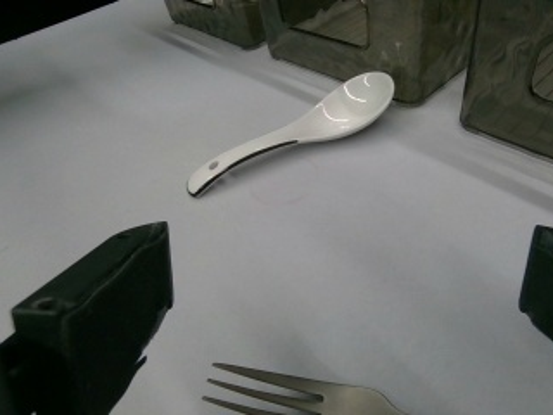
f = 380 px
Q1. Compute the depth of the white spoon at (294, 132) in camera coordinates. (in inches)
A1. approx. 8.9 in

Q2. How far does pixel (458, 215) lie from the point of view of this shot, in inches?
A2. approx. 6.7 in

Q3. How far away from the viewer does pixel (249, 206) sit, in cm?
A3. approx. 20.5 cm

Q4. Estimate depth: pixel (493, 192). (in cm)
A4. approx. 17.5 cm

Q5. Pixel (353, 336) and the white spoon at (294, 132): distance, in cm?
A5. approx. 12.8 cm

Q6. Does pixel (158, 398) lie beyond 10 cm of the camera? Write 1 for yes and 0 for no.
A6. 1

